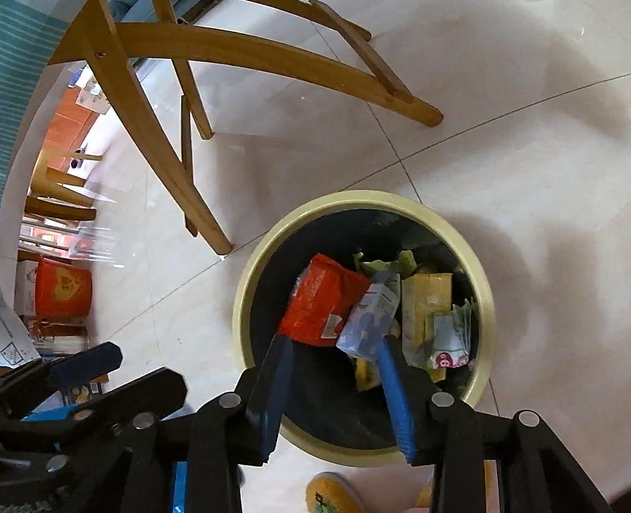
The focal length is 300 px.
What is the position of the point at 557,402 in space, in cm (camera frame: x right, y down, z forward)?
(36.9, 22.1, 29.6)

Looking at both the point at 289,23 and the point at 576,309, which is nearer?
the point at 576,309

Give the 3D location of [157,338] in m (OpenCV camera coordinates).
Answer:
(-0.468, 0.234, 0.756)

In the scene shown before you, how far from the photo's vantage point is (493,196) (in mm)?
401

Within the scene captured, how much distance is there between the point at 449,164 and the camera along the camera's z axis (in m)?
0.44

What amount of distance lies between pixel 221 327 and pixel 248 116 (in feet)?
1.75

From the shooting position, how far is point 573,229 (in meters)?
0.33

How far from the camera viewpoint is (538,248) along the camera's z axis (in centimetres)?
35.5

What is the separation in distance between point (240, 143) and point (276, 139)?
4.60 inches

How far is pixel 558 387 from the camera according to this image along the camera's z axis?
0.989ft

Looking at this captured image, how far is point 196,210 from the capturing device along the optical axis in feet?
1.71

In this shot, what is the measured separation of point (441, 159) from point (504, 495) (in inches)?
19.55

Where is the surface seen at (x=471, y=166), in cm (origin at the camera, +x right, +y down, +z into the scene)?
(25.5, -15.2, 42.5)

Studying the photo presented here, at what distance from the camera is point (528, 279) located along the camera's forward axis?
1.173 ft

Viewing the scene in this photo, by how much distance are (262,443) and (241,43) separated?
1.087ft

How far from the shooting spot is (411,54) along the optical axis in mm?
509

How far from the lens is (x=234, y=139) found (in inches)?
28.01

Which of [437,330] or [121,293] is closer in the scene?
[437,330]

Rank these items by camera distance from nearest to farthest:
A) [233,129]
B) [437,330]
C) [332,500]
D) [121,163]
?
1. [437,330]
2. [332,500]
3. [233,129]
4. [121,163]

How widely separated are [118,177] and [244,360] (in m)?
1.29

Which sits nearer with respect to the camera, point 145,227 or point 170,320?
point 170,320

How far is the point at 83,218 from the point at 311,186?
1388 mm

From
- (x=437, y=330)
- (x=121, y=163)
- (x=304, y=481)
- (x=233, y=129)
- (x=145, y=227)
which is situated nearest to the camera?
(x=437, y=330)
